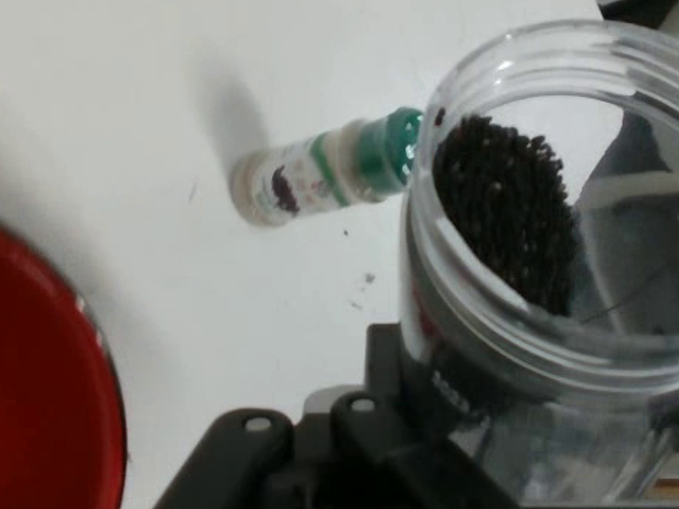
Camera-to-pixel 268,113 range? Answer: 45.1 centimeters
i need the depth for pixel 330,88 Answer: 48.8 centimeters
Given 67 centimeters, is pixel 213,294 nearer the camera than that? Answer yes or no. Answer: Yes
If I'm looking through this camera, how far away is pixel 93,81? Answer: 38.1 centimeters
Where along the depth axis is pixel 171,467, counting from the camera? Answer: 37.8 centimeters
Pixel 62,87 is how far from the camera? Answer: 37.0 centimeters
